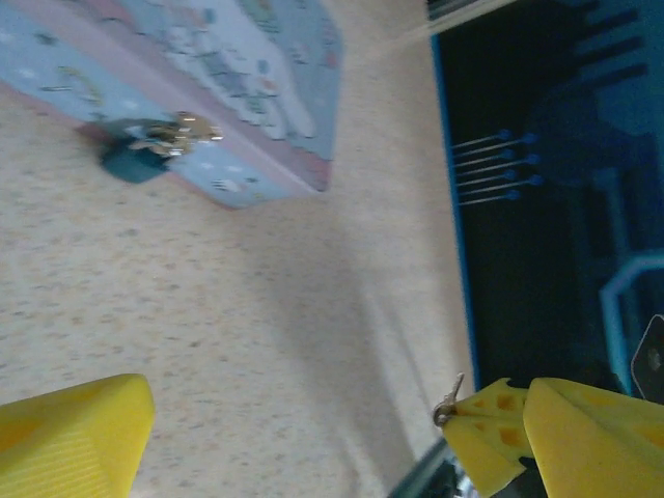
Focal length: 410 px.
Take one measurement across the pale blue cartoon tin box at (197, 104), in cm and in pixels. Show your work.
Actual size ≈ 16.4 cm
Opposite edges: (27, 104), (337, 104)
Apparent size = 337 − 27 = 310 px
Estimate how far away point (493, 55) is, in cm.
73.3
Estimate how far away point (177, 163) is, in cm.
21.5
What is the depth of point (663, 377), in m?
0.18
